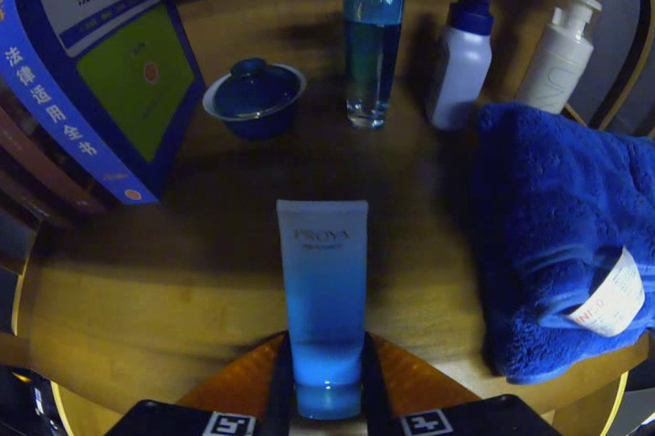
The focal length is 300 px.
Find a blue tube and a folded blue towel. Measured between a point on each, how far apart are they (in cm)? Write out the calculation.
Blue tube: pixel (323, 299), depth ≈ 11.0 cm
Folded blue towel: pixel (568, 233), depth ≈ 9.3 cm
Gap across the image ≈ 10.3 cm
Depth gap = 11.0 - 9.3 = 1.7 cm
Distance = √(gap across the image² + depth gap²) = √(10.3² + 1.7²) = 10.4 cm
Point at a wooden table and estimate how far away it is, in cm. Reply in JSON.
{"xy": [148, 307], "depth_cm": 17.1}
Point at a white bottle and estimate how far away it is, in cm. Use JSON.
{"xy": [461, 60], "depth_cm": 15.0}
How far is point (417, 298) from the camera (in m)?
0.168
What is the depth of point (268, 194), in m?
0.210
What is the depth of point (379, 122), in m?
0.229
